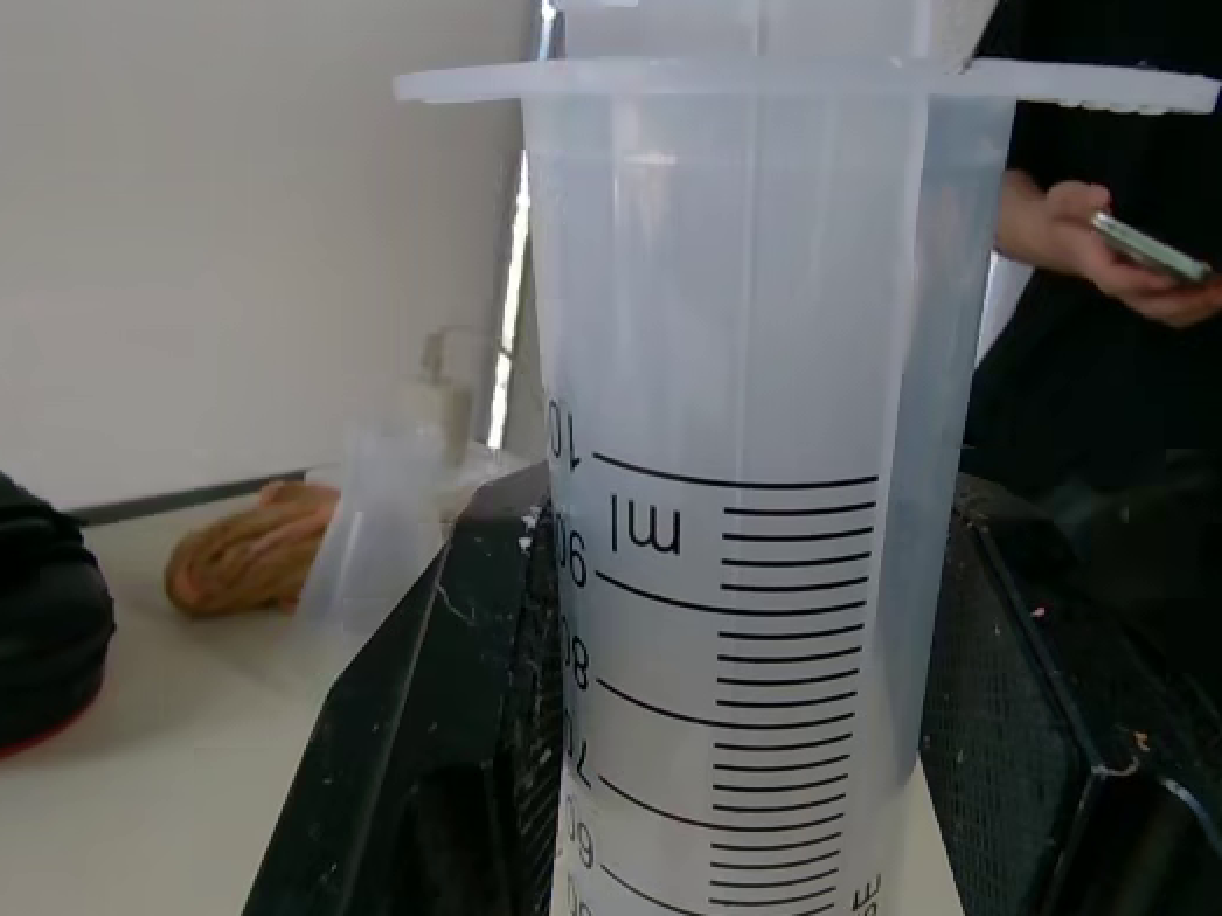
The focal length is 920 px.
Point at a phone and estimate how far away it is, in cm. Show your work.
Pixel: (1157, 248)
Edges: (1092, 224), (1207, 280)
Apparent size = √((1207 − 1092)² + (280 − 224)²) = 128 px
Actual size ≈ 8.8 cm
Depth = focal length × actual size ÷ apparent size = 920 × 8.8 ÷ 128 = 63.3 cm
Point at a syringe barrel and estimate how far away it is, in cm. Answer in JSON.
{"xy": [748, 508], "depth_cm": 6.8}
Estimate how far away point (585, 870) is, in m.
0.089
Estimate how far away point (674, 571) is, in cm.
7.1
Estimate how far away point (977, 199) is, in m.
0.066
